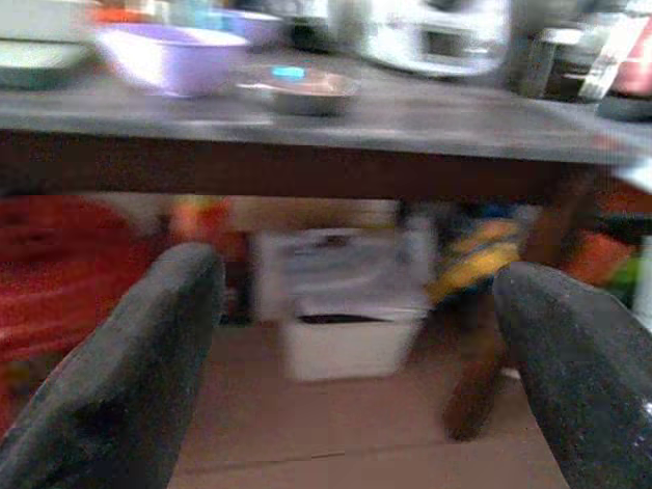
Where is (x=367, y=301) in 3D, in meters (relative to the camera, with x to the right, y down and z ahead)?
(0.095, 0.132, 0.969)

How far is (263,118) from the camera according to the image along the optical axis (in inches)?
18.57

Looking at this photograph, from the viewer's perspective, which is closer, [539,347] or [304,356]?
[539,347]

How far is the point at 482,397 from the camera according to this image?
0.87 metres

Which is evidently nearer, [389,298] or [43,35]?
[43,35]

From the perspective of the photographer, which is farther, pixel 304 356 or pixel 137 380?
pixel 304 356

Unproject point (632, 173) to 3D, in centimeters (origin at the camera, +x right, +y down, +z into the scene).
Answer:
(43.5, -10.0, 58.6)

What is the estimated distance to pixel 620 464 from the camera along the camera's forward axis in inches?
2.48

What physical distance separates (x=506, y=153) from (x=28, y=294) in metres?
0.68

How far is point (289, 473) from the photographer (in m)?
0.87

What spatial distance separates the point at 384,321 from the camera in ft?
3.28

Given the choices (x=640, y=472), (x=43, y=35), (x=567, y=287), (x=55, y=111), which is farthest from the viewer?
(x=43, y=35)

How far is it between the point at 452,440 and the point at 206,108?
2.923 ft

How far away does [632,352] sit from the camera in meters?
0.07

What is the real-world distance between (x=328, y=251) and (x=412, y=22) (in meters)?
0.55

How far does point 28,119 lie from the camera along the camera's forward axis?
1.322ft

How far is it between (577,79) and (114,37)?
919 millimetres

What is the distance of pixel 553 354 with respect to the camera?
0.08m

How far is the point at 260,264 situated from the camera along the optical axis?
3.603ft

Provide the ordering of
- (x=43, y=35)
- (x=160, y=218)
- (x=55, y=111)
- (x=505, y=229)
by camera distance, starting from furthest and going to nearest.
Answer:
(x=160, y=218)
(x=505, y=229)
(x=43, y=35)
(x=55, y=111)

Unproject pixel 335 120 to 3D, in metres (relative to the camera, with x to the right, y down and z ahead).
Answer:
(0.012, -0.150, 0.512)

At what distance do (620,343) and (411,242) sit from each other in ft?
3.53

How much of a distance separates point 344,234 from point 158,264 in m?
1.04
